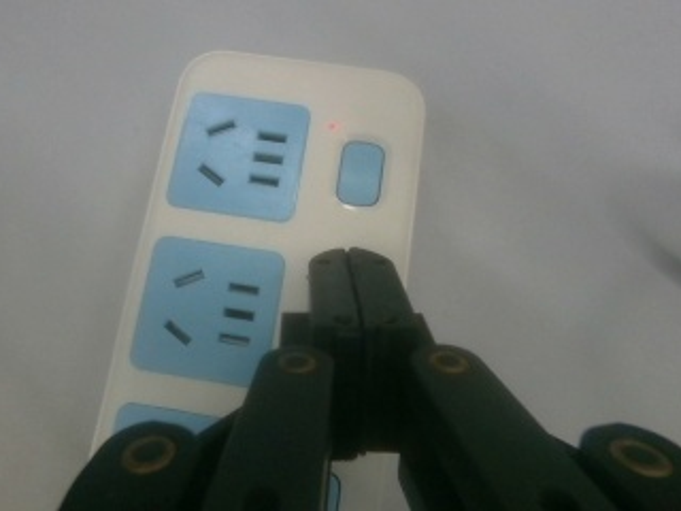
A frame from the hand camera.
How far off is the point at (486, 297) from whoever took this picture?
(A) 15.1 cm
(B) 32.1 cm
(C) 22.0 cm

A

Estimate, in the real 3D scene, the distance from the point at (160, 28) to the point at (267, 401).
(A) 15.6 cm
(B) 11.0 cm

A

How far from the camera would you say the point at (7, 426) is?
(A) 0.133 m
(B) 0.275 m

A

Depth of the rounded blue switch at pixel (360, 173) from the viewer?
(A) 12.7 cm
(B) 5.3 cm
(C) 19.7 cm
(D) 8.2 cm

A

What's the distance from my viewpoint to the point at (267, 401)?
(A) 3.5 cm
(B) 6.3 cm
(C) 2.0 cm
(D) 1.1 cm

B

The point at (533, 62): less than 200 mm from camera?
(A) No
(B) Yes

B

